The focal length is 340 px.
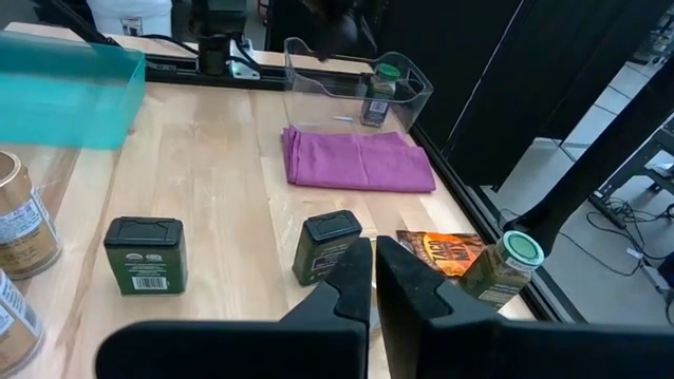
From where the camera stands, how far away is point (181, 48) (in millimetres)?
727

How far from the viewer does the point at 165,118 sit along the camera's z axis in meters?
0.546

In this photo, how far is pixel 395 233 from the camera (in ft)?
1.560

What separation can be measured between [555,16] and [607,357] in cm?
177.6

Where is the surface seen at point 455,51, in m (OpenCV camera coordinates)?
(0.496, -0.578, 1.423)

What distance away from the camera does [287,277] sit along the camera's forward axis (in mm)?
387

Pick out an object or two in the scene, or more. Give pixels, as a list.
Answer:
- clear bin (317, 75)

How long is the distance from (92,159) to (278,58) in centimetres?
47.2

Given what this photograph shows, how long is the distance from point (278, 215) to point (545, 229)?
176.1 cm

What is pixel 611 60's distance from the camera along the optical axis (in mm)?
1899

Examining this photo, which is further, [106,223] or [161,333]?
[106,223]

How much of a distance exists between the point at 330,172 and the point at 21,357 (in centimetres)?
38.0

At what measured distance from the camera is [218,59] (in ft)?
2.056

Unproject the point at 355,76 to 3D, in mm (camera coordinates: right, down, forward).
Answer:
(43, -264, 800)

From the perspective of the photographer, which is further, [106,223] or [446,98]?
[446,98]

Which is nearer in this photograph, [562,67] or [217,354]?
[217,354]

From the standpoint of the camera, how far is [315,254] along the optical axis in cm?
34.5

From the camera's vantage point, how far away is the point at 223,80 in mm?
649
